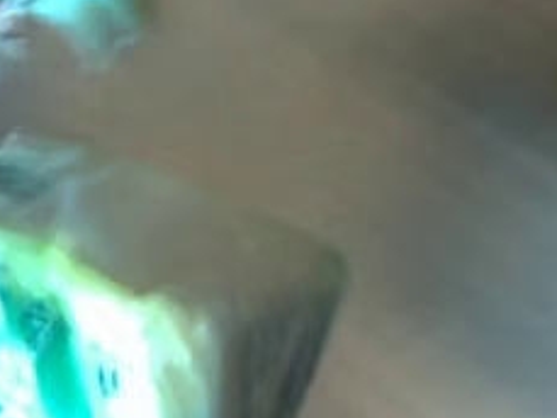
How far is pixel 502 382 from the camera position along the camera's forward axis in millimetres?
175

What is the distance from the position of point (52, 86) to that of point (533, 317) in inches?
8.91

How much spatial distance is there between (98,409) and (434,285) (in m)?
0.107

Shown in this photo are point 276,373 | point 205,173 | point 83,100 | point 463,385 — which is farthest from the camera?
point 83,100

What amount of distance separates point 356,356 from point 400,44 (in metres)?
0.092

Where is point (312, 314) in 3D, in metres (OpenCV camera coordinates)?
(0.004, 0.013, 0.093)

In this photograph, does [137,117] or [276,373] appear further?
[137,117]

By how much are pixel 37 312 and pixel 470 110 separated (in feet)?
0.306

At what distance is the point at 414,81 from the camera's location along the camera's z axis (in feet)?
0.528

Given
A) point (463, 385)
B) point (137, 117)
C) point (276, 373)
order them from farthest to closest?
point (137, 117), point (463, 385), point (276, 373)

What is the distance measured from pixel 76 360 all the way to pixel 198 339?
0.067ft

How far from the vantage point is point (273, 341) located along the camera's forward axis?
88mm

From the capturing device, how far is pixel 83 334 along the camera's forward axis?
0.086 meters

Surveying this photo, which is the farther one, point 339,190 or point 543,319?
point 339,190

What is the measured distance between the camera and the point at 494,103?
0.484ft

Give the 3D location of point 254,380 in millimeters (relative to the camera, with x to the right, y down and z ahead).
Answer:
(-3, 19, 86)

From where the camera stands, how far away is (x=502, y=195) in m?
0.155

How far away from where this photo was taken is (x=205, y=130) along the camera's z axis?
0.233 meters

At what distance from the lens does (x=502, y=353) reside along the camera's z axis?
171mm

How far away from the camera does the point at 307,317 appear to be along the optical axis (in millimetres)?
92

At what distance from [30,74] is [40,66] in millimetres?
13

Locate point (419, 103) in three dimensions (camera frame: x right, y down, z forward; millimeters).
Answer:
(28, -21, 162)
